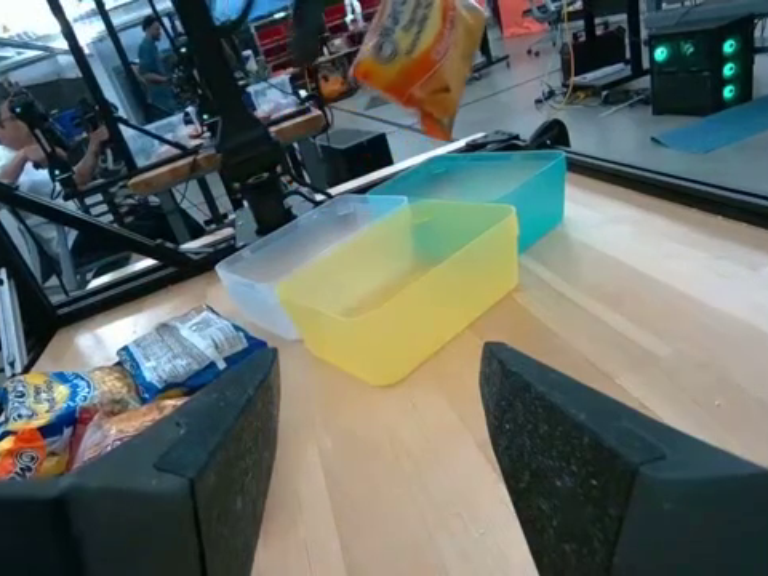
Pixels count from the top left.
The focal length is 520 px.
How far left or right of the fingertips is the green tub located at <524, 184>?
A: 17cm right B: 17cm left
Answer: A
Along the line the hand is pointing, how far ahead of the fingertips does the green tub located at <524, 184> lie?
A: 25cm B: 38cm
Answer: B
